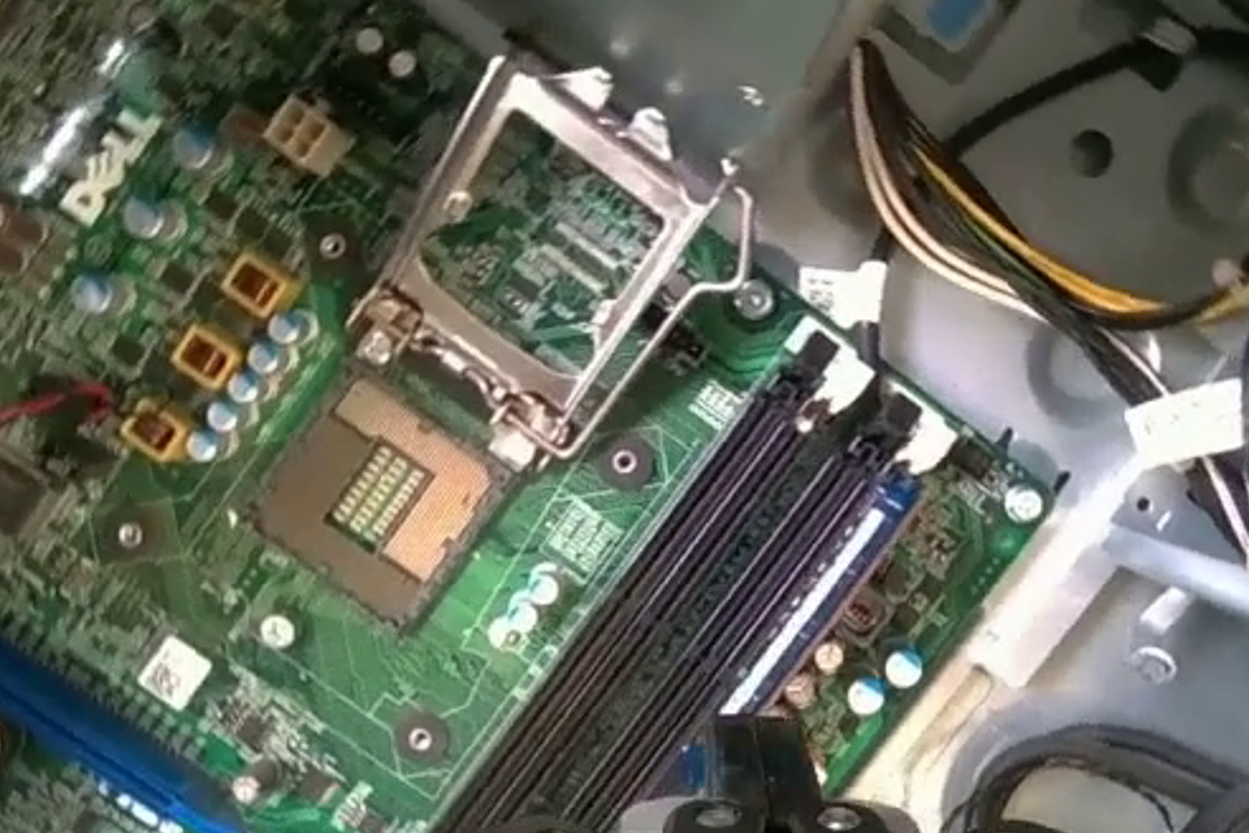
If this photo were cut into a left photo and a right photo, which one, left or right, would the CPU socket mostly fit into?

left

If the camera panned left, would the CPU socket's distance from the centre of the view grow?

no

